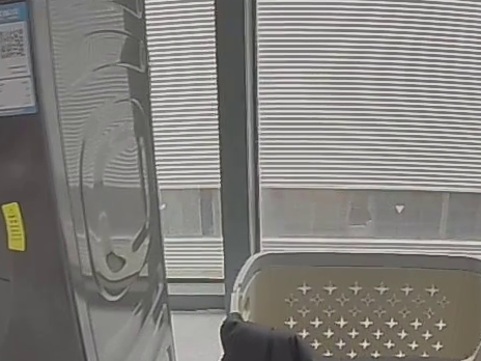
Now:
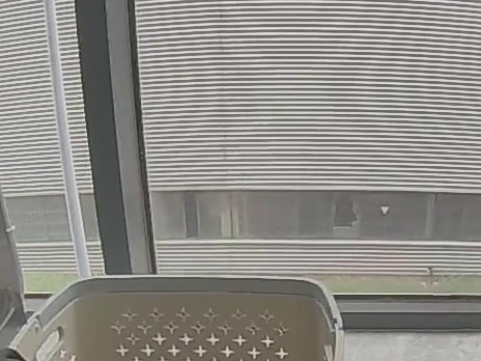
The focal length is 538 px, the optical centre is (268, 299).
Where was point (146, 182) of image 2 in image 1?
[257, 169]
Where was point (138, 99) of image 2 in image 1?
[254, 89]
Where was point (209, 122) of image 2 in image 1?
[323, 114]
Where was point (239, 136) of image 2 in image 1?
[351, 128]
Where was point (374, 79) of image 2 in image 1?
[477, 79]
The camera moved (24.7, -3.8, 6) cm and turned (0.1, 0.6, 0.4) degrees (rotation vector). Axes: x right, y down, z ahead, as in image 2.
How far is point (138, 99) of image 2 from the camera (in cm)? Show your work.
In image 1: (254, 89)
Lens distortion: too large to triangulate
Depth ≈ 115.8 cm
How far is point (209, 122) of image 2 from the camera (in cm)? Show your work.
In image 1: (323, 114)
Lens distortion: too large to triangulate
Depth ≈ 118.2 cm
